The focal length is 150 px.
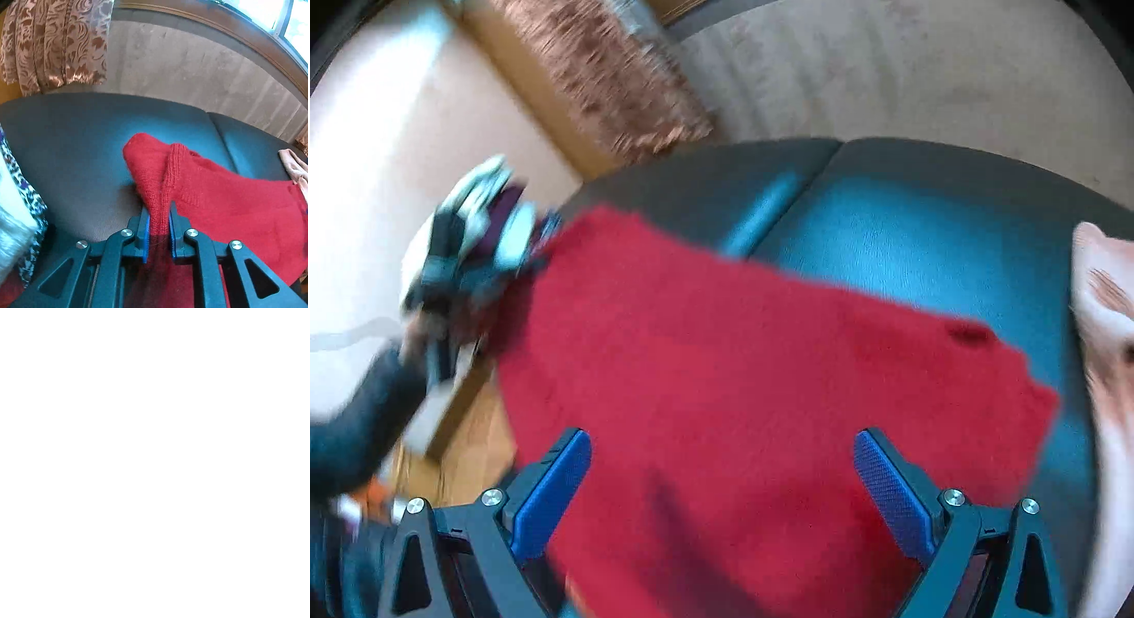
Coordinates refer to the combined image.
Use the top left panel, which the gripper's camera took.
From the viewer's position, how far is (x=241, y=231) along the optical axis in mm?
157

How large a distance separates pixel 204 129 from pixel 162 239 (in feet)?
1.102

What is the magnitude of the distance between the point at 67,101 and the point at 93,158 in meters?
0.239

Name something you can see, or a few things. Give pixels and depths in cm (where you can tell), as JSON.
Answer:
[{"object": "pale pink garment", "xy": [304, 171]}, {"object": "dark padded bench", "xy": [67, 142], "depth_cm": 25.9}]

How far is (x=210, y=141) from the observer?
1.124 feet

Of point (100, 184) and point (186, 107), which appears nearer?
point (100, 184)

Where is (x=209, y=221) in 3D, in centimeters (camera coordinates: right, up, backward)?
(7.1, -8.5, -16.2)

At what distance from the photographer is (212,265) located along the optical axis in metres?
0.048

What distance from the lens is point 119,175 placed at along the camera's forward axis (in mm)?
237

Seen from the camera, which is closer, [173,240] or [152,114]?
[173,240]

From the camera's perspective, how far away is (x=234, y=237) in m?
0.150

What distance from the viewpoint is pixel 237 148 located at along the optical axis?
0.353 m

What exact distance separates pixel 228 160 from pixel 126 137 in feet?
0.783

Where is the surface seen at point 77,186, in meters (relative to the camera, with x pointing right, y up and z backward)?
(-0.125, -0.050, -0.208)

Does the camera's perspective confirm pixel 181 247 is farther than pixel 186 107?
No

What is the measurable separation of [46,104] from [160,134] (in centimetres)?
35.1

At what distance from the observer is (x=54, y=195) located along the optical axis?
0.616 ft

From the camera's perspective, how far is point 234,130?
41.4cm
